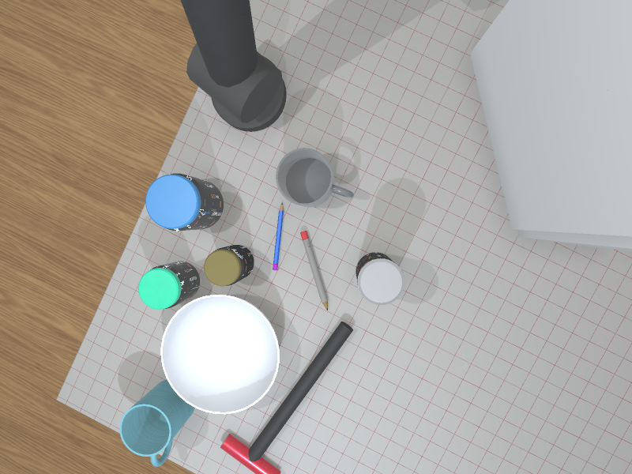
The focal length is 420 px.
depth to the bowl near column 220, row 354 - 72.8 cm
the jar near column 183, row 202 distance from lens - 60.2 cm
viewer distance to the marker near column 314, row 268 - 70.2 cm
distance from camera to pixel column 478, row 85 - 67.8 cm
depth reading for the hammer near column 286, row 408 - 70.1 cm
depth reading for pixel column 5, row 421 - 144.6 cm
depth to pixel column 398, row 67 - 68.9 cm
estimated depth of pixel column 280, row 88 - 67.0 cm
